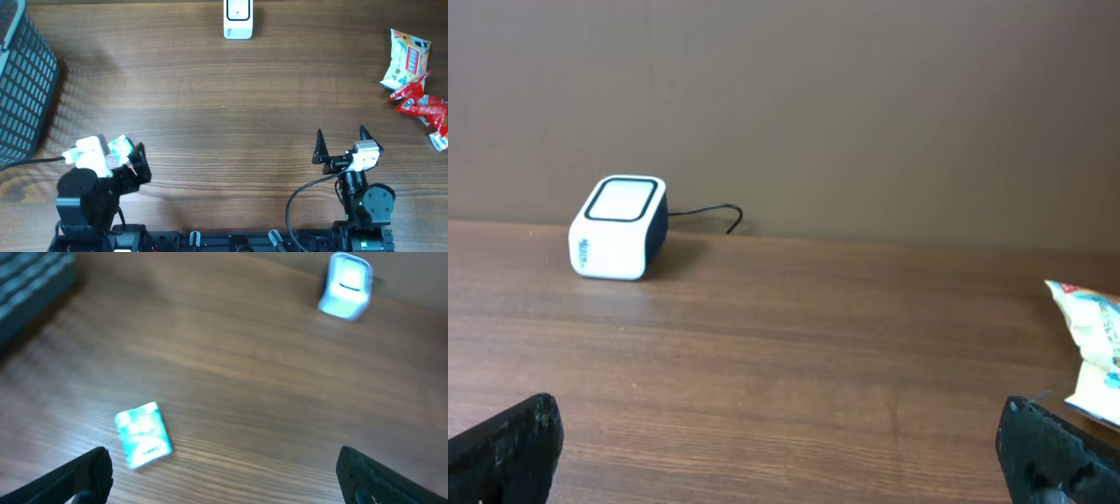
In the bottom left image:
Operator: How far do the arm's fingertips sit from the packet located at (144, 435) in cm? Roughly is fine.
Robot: 23cm
